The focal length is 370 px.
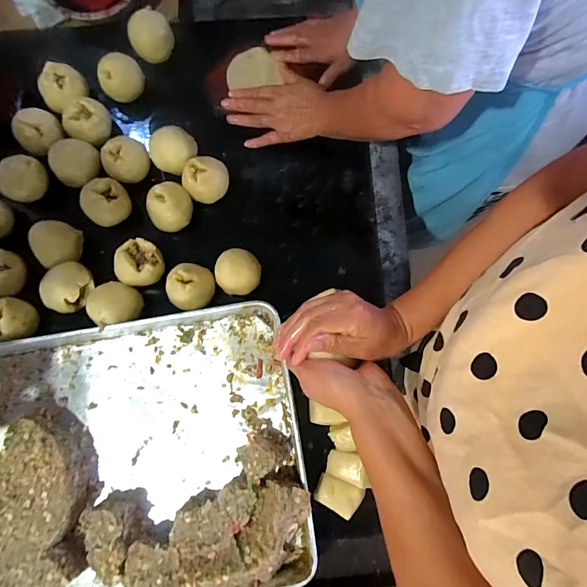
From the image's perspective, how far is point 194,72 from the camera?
2.385 feet

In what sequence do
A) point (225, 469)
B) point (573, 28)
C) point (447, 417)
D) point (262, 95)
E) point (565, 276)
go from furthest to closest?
point (262, 95) → point (225, 469) → point (573, 28) → point (447, 417) → point (565, 276)

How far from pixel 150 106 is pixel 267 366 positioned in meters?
0.523

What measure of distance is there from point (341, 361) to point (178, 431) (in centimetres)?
34.0

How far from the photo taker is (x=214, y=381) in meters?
0.581

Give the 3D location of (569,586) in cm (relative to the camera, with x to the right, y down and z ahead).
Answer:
(12.9, 13.8, 16.3)

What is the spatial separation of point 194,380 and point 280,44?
59.0cm

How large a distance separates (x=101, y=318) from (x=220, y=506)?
1.059ft

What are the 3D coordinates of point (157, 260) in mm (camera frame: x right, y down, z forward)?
(-214, -49, 590)

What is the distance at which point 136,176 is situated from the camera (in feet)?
2.092

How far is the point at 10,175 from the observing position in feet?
2.018

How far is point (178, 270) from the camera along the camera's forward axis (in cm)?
56.4

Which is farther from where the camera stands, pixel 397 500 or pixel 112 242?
pixel 112 242

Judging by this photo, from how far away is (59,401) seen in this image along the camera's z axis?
0.585m

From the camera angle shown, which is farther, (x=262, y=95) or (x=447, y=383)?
(x=262, y=95)

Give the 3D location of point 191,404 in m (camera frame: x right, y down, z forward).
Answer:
(-0.161, 0.178, 0.581)

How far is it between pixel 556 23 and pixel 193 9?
64.8 centimetres

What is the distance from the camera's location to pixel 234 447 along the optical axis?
0.562 metres

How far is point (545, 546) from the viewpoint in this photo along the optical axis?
18.1cm

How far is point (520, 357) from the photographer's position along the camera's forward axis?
24.0 centimetres

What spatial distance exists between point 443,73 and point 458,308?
0.721 feet

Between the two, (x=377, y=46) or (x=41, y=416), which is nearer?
(x=377, y=46)

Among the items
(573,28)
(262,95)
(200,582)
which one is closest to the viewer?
(573,28)
